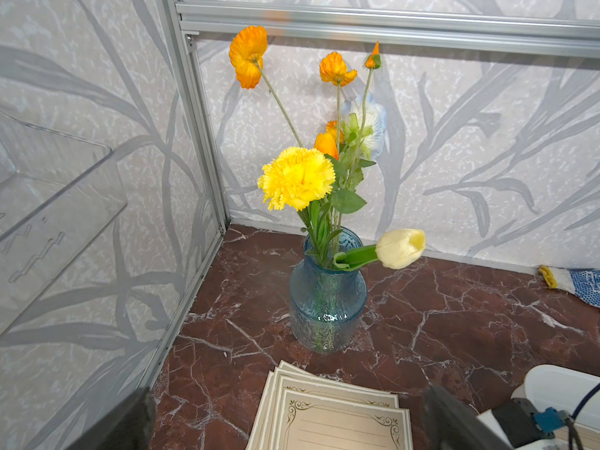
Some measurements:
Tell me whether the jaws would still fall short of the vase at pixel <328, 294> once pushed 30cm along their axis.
nope
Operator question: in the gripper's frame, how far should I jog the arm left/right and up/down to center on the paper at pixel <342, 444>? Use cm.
7.8 to the right, 32.7 down
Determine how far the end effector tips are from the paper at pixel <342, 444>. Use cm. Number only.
37.6
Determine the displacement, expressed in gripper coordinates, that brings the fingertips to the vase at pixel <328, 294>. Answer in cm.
5.8 to the right, 14.4 down, 25.2 forward
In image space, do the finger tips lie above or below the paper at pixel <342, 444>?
above
